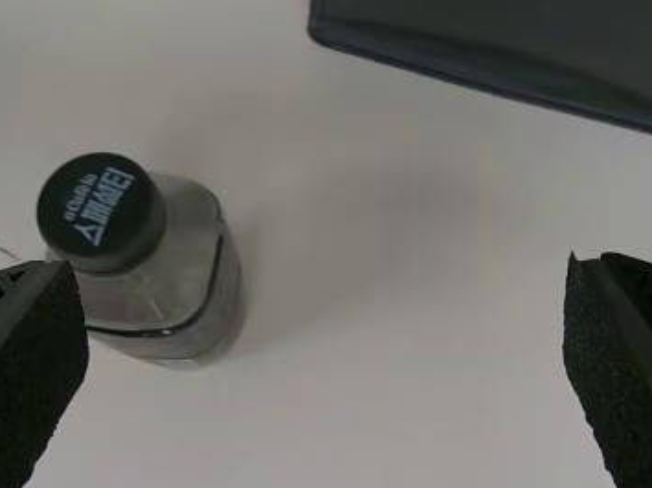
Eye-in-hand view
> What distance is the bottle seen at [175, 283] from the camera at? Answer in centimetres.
It's 27.4 centimetres away.
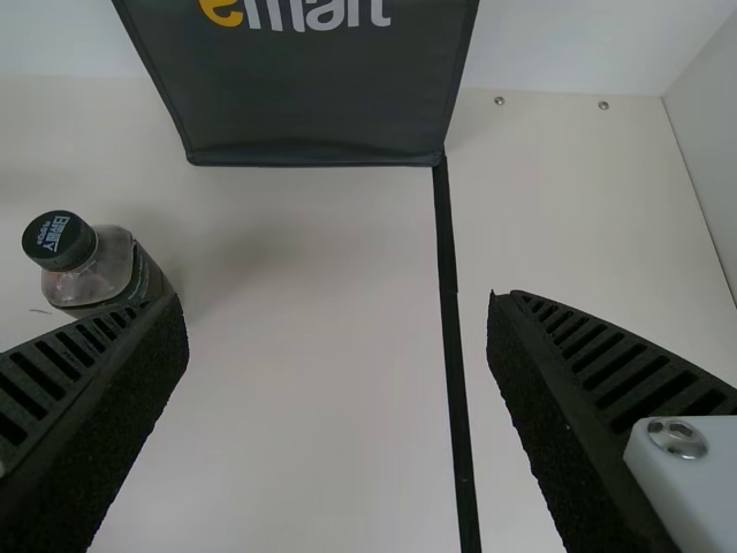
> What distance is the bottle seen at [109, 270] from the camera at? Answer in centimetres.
It's 32.9 centimetres away.
